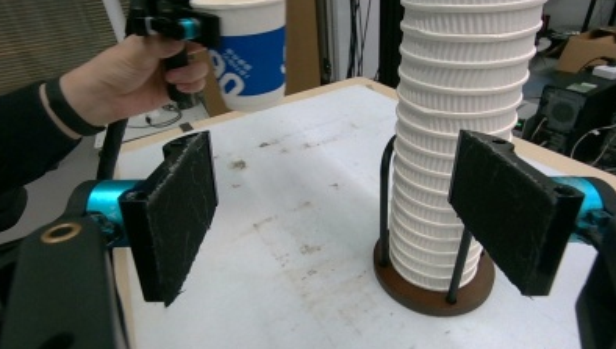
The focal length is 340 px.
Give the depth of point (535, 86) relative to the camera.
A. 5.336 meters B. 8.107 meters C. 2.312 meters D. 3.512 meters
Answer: C
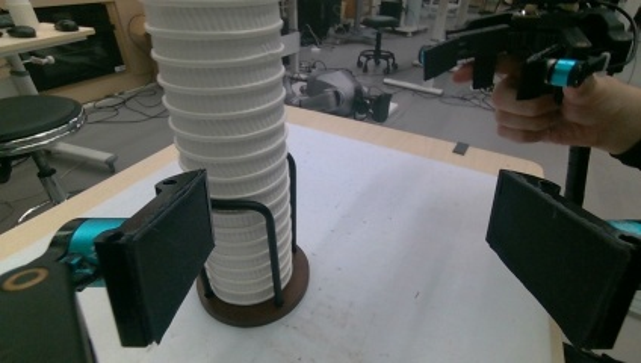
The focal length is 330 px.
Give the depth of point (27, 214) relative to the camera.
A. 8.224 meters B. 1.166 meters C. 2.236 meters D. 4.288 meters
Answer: B
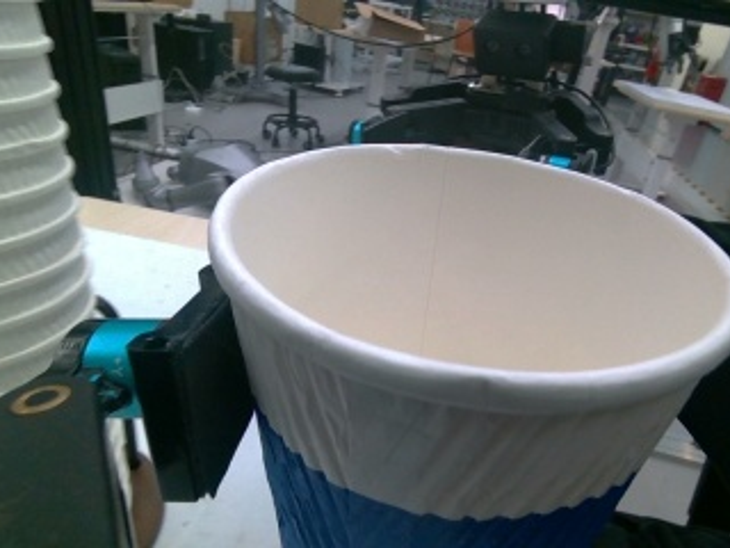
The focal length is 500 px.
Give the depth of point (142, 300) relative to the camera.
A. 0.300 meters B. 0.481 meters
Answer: B
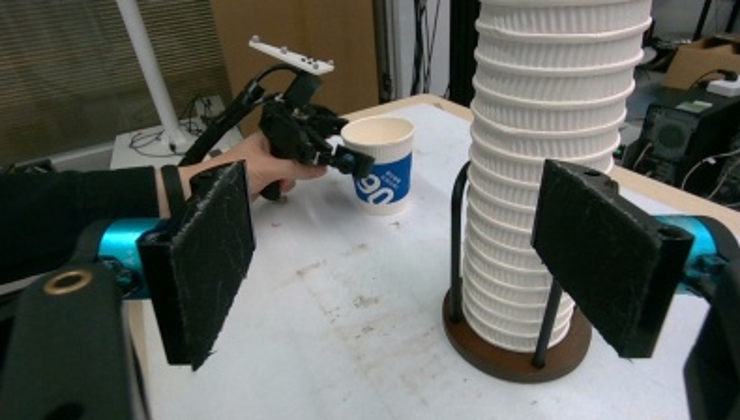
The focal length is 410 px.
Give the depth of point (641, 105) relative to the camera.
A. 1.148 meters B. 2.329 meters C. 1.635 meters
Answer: B
